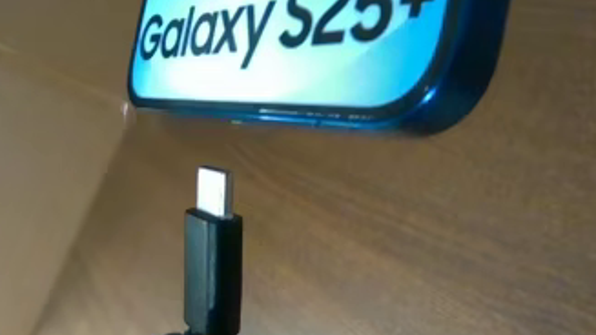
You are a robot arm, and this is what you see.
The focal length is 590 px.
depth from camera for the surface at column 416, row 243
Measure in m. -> The depth is 0.408 m.
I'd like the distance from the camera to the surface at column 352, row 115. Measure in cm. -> Estimated at 6.9 cm.
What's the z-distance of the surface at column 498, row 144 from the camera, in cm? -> 39.0 cm, roughly.
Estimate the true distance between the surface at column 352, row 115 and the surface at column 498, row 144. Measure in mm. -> They're about 342 mm apart.
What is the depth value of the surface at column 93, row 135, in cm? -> Approximately 82.6 cm.
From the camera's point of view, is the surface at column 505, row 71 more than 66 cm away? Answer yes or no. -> No.
